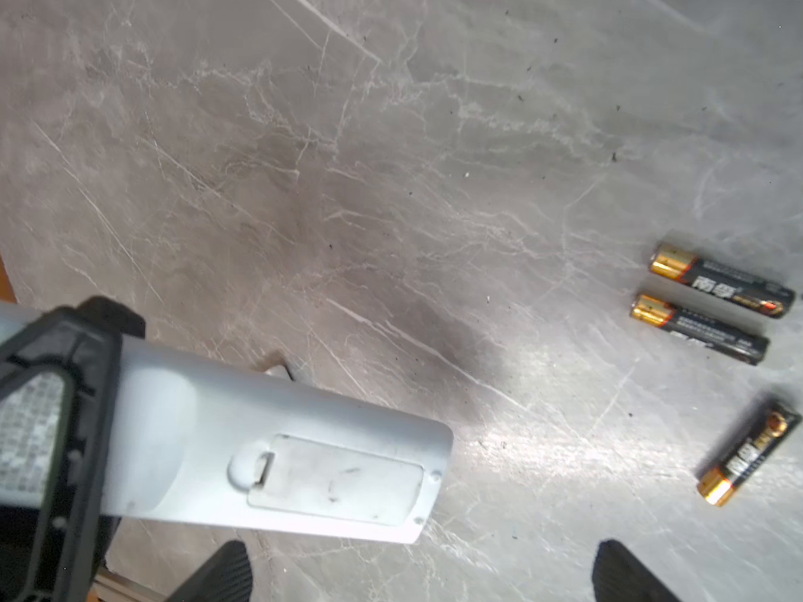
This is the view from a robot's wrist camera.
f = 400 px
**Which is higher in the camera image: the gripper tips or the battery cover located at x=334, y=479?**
the battery cover located at x=334, y=479

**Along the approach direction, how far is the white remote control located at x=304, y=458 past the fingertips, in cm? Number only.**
4.1

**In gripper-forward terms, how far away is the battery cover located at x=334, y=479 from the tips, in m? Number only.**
0.042

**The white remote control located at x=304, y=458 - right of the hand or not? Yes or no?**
no

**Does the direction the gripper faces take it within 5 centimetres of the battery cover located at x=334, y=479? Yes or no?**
yes

